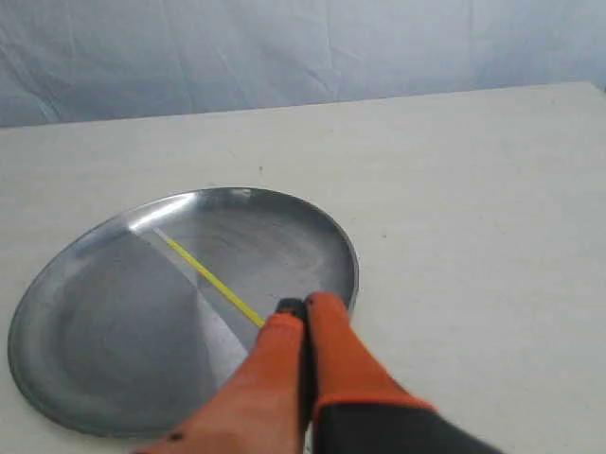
**From the camera's view, which way would the stick seen at (209, 279) have to be slid to move it toward the gripper, left or right?
[1] right
[2] left**
1

**From the camera's view, if the gripper moved a little rightward, would the space between it and the stick seen at (209, 279) get larger or smaller?
[1] larger
[2] smaller**
1

